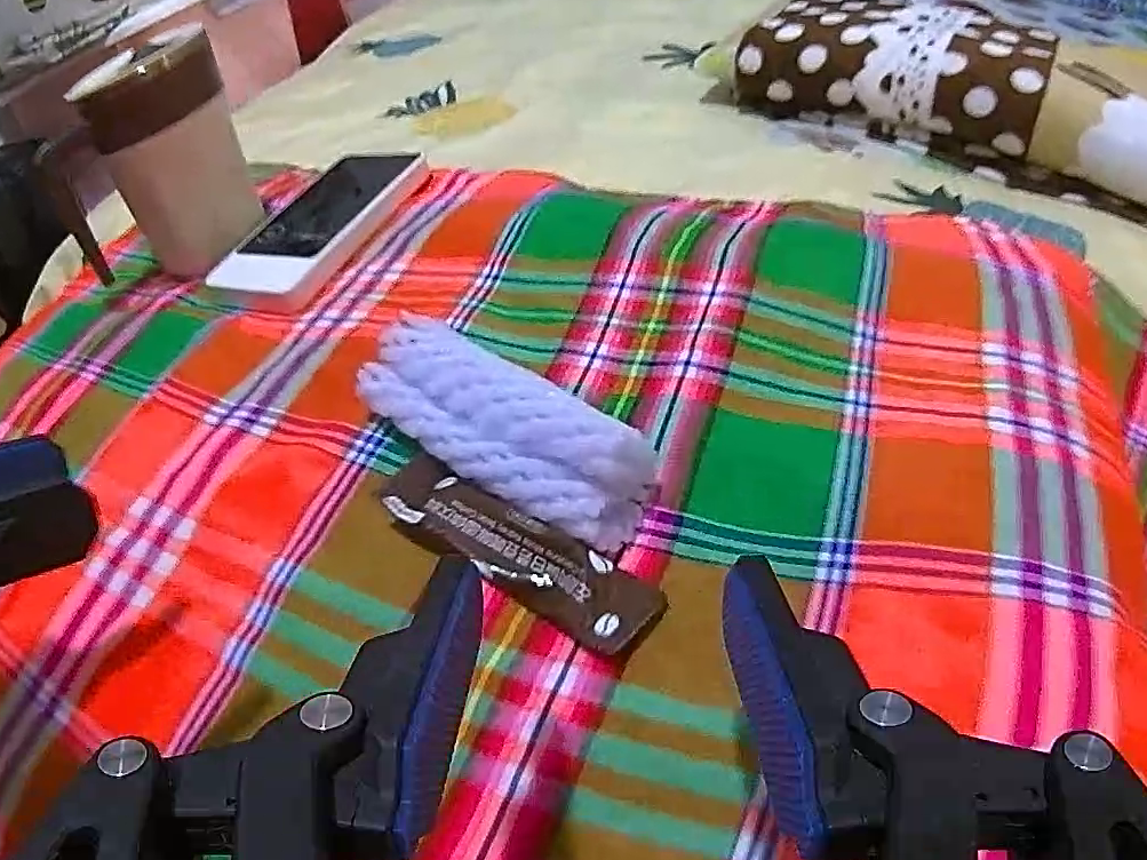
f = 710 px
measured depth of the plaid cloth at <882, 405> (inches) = 9
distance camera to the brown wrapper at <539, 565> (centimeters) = 20
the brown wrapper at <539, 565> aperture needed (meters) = 0.02
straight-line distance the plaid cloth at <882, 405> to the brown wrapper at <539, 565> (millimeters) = 128
